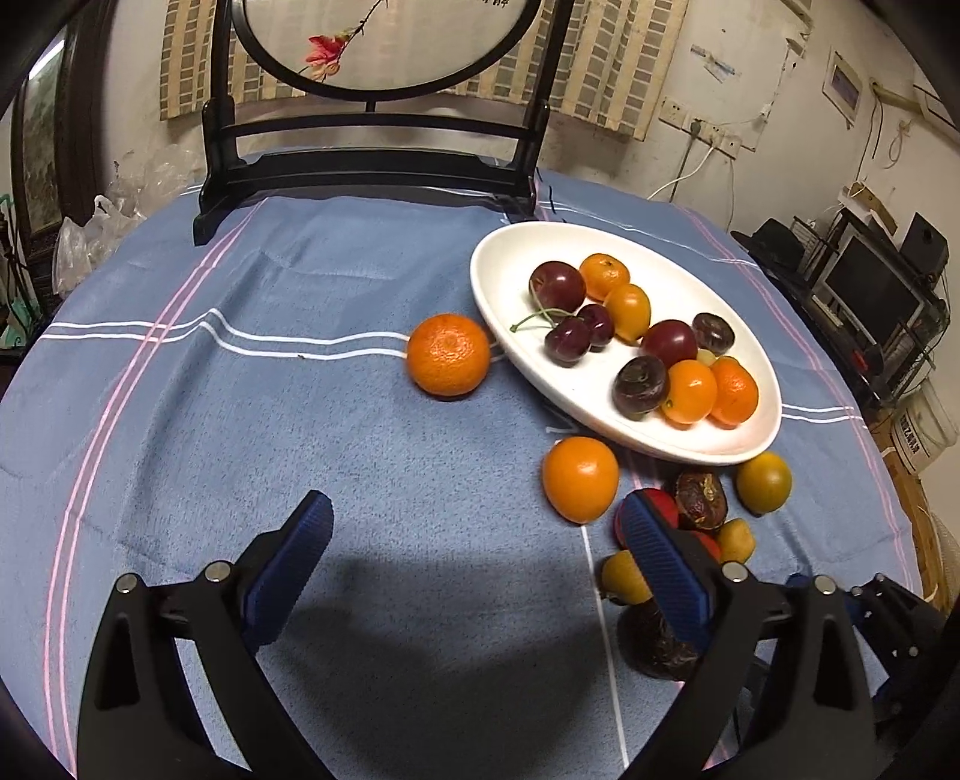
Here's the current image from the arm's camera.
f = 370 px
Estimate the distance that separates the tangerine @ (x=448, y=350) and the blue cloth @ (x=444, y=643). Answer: 13.4 centimeters
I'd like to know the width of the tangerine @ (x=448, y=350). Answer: 4.2 centimeters
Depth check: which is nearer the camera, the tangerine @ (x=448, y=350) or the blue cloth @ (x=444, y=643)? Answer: the blue cloth
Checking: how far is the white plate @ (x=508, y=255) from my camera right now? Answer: 27.2 centimeters
